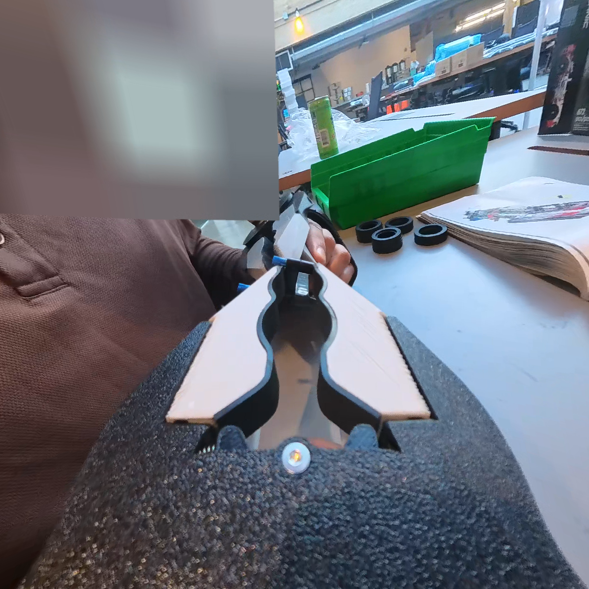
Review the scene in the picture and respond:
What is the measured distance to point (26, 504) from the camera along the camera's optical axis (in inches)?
5.22

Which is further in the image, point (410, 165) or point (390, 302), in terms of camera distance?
point (410, 165)

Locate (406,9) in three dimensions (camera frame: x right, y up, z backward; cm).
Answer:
(205.4, 522.9, -468.1)

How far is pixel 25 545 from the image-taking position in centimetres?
13.1

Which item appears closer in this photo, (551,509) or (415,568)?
(415,568)

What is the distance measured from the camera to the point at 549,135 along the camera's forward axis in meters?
0.560

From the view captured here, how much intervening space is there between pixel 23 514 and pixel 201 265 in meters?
0.287

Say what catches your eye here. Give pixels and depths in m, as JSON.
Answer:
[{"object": "green can", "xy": [323, 128], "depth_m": 0.708}, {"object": "white table", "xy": [455, 352], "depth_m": 0.212}, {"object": "green bin", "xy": [398, 175], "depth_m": 0.442}, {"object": "open booklet", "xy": [520, 227], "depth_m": 0.274}]

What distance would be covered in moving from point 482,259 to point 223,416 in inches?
13.43

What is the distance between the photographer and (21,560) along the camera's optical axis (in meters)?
0.130

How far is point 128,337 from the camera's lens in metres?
0.198

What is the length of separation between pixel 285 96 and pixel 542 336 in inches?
182.67

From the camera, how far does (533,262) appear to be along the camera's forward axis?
0.816 feet

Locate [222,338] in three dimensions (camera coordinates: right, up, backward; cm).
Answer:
(-2.4, -1.5, -8.7)

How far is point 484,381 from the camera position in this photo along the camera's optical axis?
0.186 meters

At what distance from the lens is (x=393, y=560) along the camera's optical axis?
1.54 inches

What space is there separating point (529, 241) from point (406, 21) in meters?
7.091

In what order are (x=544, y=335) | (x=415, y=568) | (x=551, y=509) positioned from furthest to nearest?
(x=544, y=335) > (x=551, y=509) > (x=415, y=568)
